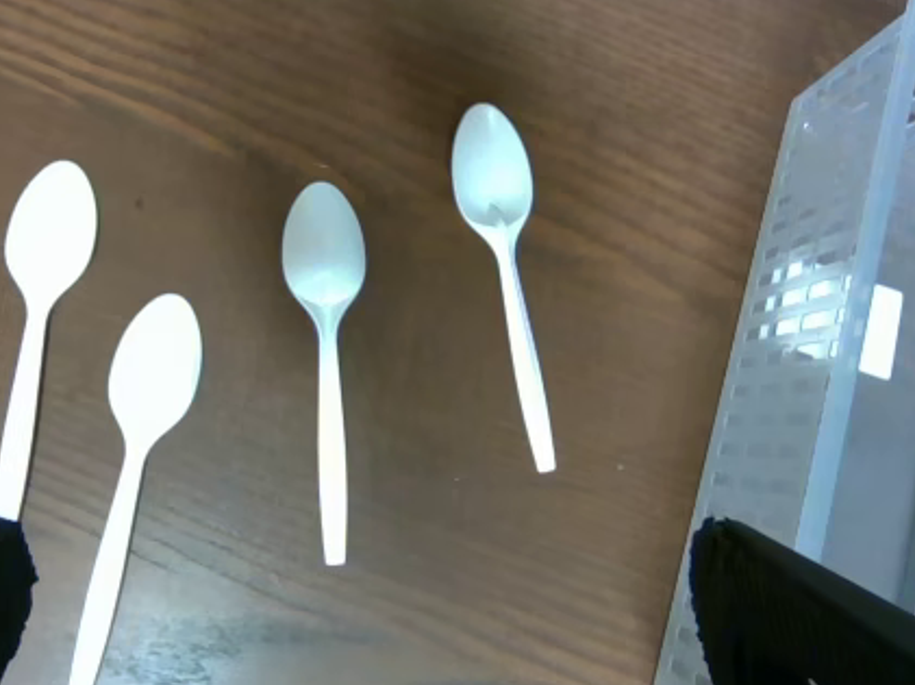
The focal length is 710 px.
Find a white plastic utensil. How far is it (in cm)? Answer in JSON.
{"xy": [320, 244], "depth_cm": 31.8}
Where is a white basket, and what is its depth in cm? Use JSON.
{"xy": [876, 455], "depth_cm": 33.0}
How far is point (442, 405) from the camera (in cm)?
31.7
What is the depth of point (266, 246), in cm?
32.0
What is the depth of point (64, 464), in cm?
29.7
